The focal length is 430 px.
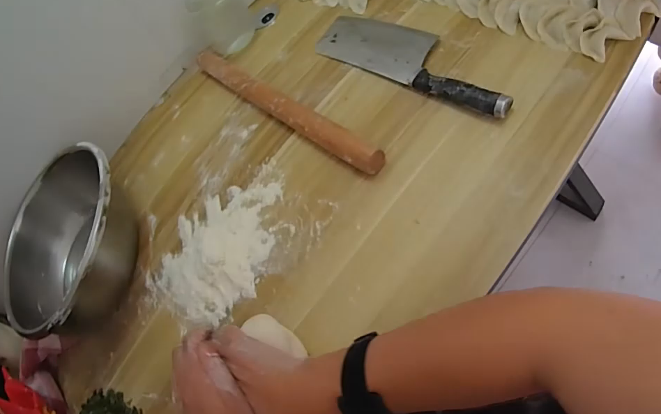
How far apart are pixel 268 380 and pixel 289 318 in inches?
3.73

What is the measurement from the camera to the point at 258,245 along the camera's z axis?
0.481m

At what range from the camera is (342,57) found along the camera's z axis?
54.1 cm

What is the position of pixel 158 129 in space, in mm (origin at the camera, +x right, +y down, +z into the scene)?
(-286, -114, 654)

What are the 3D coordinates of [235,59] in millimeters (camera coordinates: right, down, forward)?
(-156, -221, 636)

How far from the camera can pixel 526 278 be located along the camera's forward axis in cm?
98.5

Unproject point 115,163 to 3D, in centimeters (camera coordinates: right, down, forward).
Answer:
(-37.3, -6.0, 66.9)

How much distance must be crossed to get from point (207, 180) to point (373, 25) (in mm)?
302

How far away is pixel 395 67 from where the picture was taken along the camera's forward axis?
1.611 feet

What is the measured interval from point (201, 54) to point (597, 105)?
1.893 ft

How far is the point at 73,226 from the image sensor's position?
615mm

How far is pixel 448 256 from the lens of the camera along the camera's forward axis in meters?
0.386

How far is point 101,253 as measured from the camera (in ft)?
1.719

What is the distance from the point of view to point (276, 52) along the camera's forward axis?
60.4 cm

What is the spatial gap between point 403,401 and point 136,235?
443 millimetres

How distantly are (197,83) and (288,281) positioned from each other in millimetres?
384

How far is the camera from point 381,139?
46.7cm

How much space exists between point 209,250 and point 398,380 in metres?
0.287
